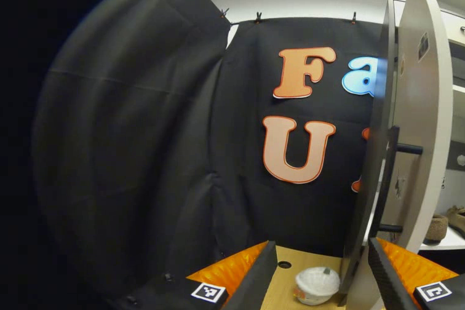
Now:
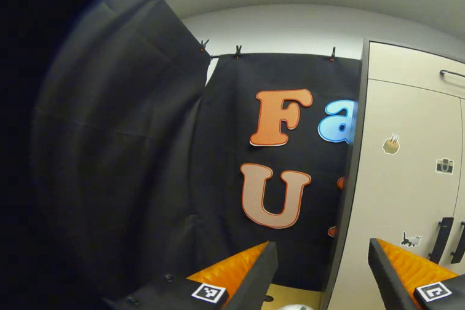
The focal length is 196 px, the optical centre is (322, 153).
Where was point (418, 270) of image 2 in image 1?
on the gripper
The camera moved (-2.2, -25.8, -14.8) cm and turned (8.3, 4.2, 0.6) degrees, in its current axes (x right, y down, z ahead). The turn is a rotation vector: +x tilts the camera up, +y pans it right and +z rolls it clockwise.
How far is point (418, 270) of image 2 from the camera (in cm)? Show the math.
Same point in image 1: it moves with the camera, so can't triangulate
Estimated depth: about 8.8 cm
